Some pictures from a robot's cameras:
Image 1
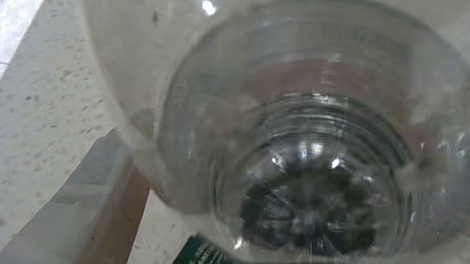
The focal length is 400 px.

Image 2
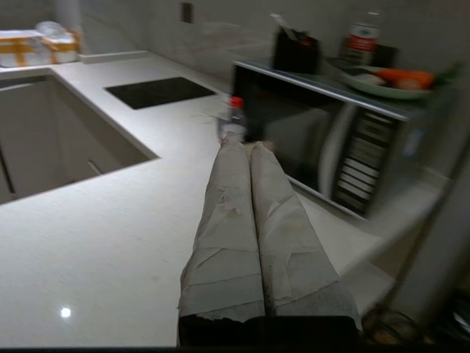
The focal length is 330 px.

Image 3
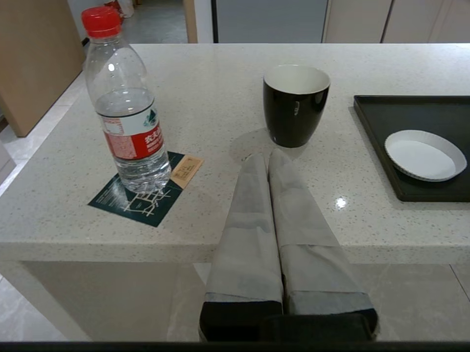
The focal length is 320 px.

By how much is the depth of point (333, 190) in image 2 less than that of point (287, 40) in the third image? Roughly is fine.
976 millimetres
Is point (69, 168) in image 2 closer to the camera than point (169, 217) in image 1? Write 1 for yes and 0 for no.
0
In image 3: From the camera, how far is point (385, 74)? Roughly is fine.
653 millimetres
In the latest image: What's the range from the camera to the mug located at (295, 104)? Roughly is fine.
410 millimetres
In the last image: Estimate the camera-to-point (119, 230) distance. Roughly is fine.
359 millimetres
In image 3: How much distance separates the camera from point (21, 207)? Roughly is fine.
386 millimetres
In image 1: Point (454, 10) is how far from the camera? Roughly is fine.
180 millimetres
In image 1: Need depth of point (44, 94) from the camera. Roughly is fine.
222 millimetres
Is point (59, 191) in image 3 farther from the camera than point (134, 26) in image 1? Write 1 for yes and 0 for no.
1
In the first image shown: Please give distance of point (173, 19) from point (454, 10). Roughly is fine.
131 millimetres
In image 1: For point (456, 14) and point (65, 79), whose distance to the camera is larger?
Point (65, 79)
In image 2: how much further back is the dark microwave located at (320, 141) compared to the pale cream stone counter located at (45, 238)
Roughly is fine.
194 millimetres
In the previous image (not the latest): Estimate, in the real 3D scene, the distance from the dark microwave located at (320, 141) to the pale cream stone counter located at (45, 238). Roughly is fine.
669 millimetres
